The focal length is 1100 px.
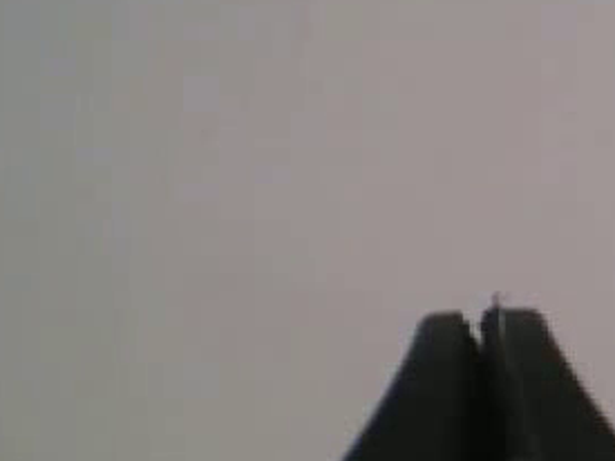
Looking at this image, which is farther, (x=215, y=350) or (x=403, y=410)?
(x=215, y=350)

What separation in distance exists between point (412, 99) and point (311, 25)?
0.238 ft

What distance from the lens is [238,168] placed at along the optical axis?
65.2cm

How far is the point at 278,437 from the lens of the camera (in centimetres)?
70.2

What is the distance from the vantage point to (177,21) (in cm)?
62.7

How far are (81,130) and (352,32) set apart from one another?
16.3 cm

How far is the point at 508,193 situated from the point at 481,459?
56.9 centimetres

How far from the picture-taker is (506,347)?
105mm

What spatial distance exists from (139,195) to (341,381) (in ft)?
0.54

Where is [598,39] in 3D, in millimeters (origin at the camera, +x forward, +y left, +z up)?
(623, -169, 111)

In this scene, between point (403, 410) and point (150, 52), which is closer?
point (403, 410)

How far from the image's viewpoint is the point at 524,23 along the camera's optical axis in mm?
621

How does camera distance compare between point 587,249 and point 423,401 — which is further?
point 587,249

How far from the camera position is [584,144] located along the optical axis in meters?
0.65

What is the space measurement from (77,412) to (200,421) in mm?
71

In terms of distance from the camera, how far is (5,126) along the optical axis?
2.132ft

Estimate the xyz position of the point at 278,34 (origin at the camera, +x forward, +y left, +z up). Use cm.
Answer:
(62.7, 1.7, 11.1)

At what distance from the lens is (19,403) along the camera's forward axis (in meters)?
0.70

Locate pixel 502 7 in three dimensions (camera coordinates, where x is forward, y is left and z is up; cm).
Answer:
(61.8, -11.1, 12.7)

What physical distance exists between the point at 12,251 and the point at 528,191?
30.1 cm

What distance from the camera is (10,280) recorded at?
26.67 inches
